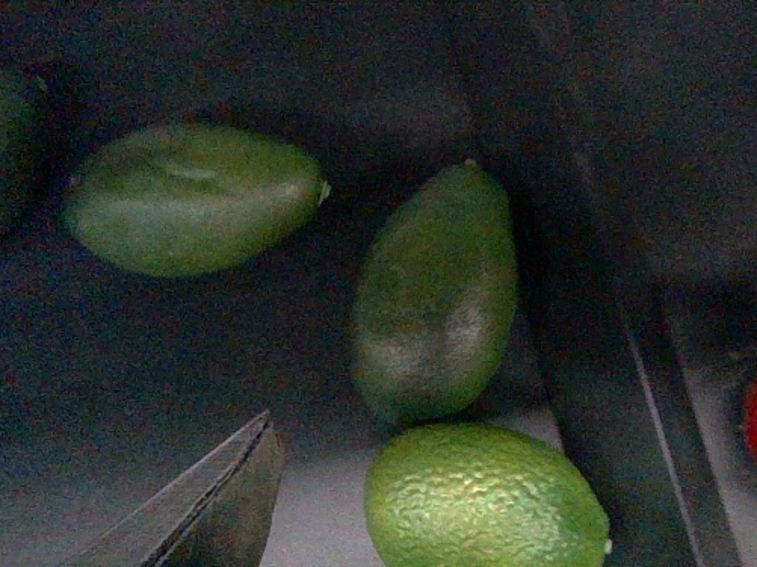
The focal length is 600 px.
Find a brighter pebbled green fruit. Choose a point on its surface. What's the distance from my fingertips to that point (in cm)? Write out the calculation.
Where the fingertips would meet: at (511, 428), depth ≈ 10.0 cm
Brighter pebbled green fruit: at (488, 513), depth ≈ 17.7 cm
Forward = object depth - fingertip depth = 17.7 - 10.0 = 7.7 cm
Right of the fingertips ≈ -0.1 cm
Down from the fingertips ≈ 4.3 cm
Straight-line distance = sqrt(forward^2 + right^2 + down^2) = sqrt(7.7^2 + (-0.1)^2 + 4.3^2) = 8.8 cm
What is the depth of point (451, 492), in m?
0.18
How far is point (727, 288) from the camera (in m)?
0.24
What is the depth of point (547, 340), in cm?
22.8
